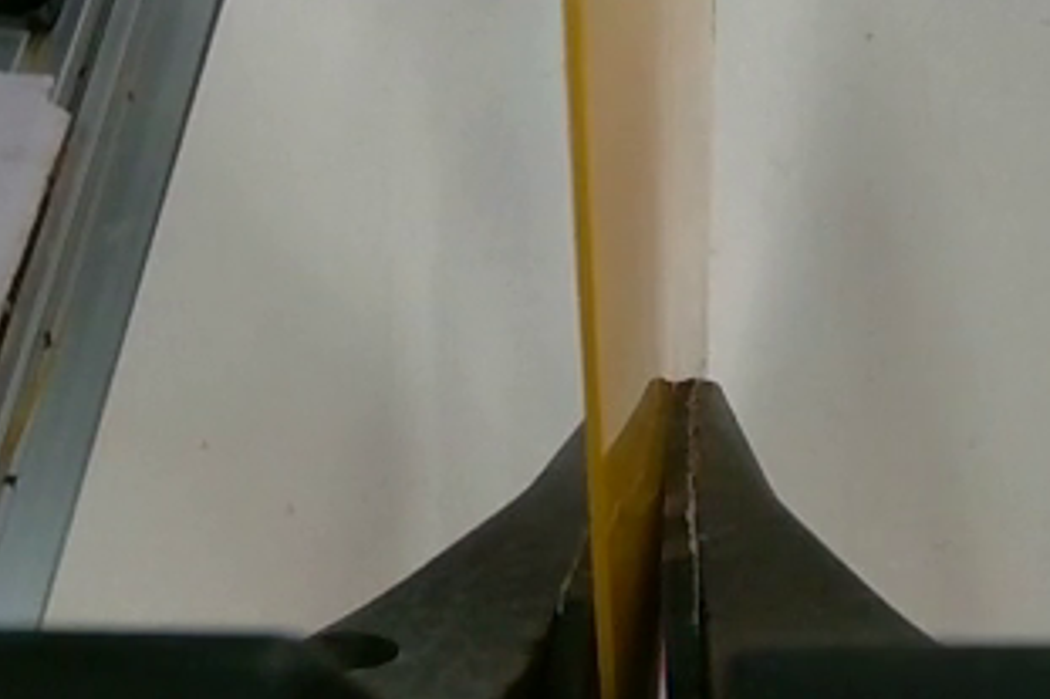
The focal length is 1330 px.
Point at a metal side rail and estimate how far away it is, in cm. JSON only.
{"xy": [15, 484], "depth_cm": 44.7}
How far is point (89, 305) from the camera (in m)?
0.477
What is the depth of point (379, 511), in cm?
44.7
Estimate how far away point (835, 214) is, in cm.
52.1
